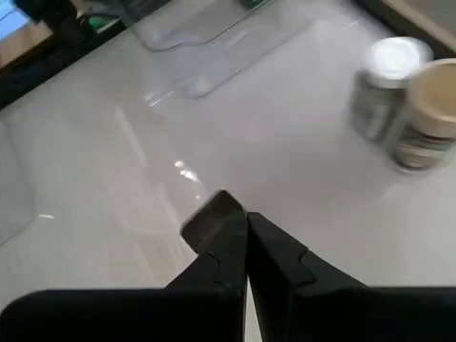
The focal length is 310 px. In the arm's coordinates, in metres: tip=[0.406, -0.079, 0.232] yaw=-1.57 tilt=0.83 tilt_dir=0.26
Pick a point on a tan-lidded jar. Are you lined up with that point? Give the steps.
Tan-lidded jar: at (455, 98)
Where the gripper would land if it went straight down: (287, 283)
Gap right in the image: about 0.144 m
Gap up in the image: about 0.121 m
Image right, in the arm's axes = (cos(yaw), sin(yaw)) = (cos(-1.57), sin(-1.57)) = (0.001, -1.000)
Image up, in the arm's axes = (-sin(yaw), cos(yaw)) = (1.000, 0.001)
Move = gap right * image right + gap up * image up = 0.144 * (0.001, -1.000) + 0.121 * (1.000, 0.001) = (0.121, -0.144) m
Goal = tip + move = (0.406, -0.079) + (0.121, -0.144) = (0.527, -0.223) m
Distance to move = sqrt(0.121^2 + (-0.144)^2) = 0.188 m
Lined up (within 0.02 m)? 0.188 >= 0.02, so no
